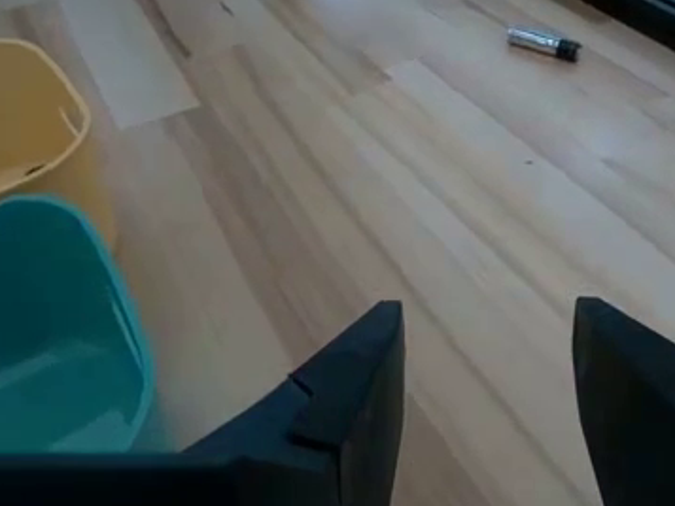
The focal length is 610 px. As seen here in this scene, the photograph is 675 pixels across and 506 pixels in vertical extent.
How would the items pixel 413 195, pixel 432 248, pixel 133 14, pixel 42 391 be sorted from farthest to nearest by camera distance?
pixel 133 14 > pixel 413 195 > pixel 432 248 > pixel 42 391

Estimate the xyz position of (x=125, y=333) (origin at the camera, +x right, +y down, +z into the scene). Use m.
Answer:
(-0.055, 0.021, 0.174)

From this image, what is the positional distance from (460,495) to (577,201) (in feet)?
0.452

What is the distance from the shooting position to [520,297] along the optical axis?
222 mm

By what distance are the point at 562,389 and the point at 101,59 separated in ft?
1.014

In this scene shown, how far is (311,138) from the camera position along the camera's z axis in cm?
29.9

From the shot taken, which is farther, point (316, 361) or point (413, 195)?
point (413, 195)

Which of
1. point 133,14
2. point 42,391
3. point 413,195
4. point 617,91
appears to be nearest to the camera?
point 42,391

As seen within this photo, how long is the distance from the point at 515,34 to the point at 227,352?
24.7cm

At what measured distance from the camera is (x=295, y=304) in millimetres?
230

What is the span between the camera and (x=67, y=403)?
207mm

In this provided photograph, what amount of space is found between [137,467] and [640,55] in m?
0.367

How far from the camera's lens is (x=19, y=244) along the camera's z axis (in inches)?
7.64

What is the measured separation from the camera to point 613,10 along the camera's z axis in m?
0.362

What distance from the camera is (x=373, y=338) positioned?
9.2 centimetres

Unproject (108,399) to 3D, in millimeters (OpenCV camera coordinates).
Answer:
(-70, 45, 206)

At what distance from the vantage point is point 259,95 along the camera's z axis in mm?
328

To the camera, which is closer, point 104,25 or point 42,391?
point 42,391

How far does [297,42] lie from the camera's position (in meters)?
0.365

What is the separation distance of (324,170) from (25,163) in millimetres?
127

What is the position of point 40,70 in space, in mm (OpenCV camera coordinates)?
(-114, -71, 254)

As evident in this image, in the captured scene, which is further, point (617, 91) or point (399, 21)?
point (399, 21)

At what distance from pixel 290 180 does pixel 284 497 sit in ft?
0.768
